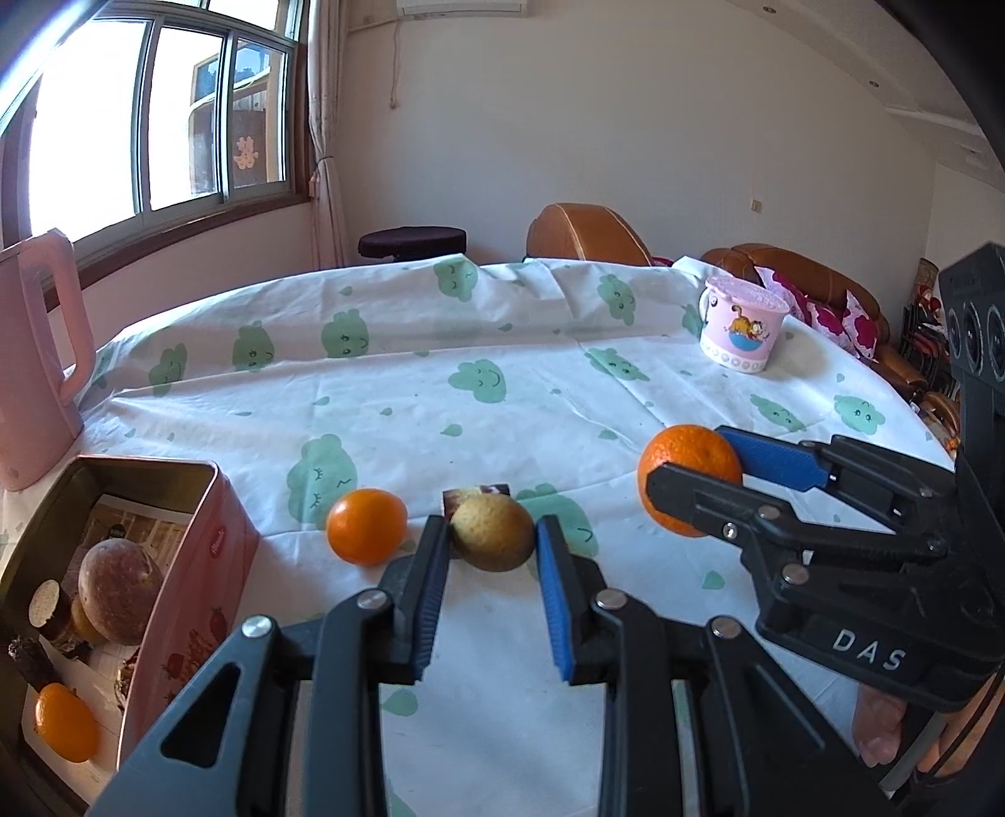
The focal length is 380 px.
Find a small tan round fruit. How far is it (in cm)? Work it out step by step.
Position in the image: (494, 528)
Edge pixels: (453, 532), (534, 532)
Size in the image = 534 - 453 = 81 px
True size ≈ 2.5 cm
Distance from the camera = focal length * true size / size in the image = 380 * 2.5 / 81 = 11.7 cm
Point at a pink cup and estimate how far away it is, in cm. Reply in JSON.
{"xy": [741, 316], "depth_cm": 31.9}
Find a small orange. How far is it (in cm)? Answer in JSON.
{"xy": [368, 523], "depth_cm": 15.6}
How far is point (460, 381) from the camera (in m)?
0.298
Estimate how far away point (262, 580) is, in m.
0.149
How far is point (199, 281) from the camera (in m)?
1.079
